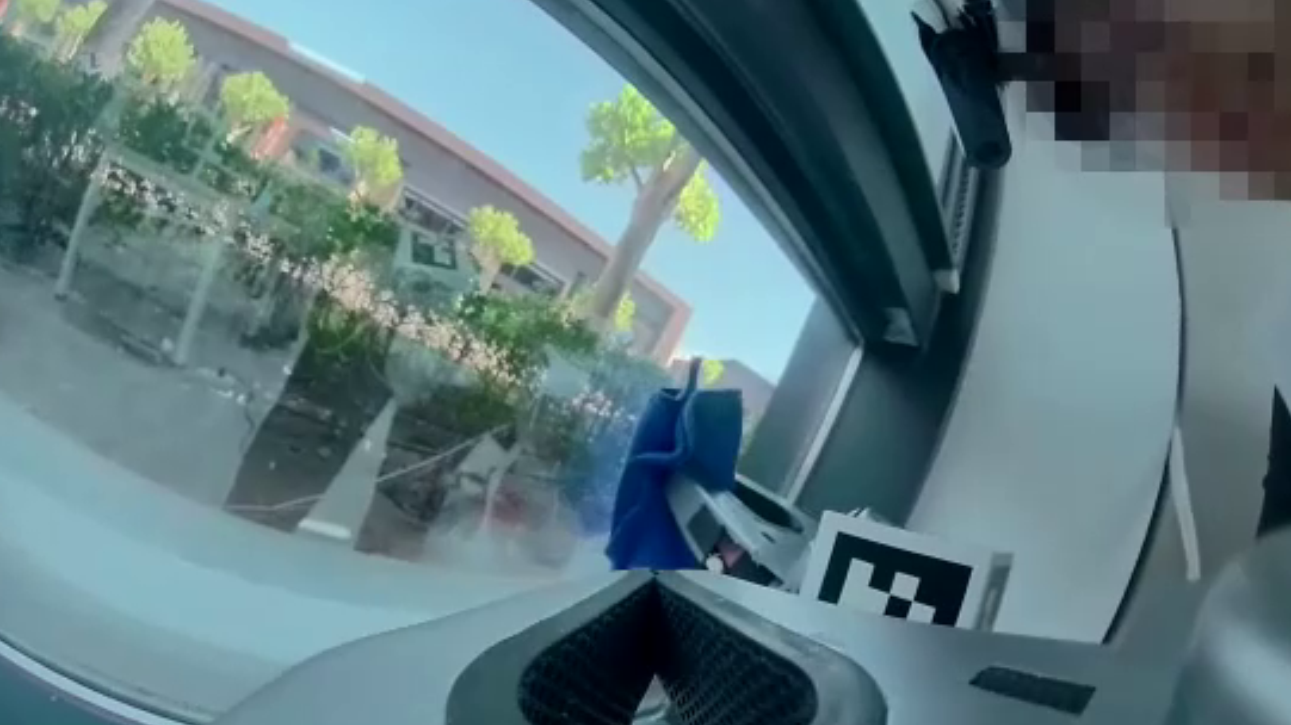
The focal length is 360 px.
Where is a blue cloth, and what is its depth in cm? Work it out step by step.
Location: (688, 430)
Edges: (629, 456), (731, 488)
Span in pixels = sqrt((731 - 629)^2 + (488 - 456)^2) = 107 px
Actual span ≈ 7.0 cm
Depth = focal length * actual span / span in pixels = 360 * 7.0 / 107 = 23.6 cm
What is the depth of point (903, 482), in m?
0.36
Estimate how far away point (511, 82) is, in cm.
17.4
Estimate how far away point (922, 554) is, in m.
0.10
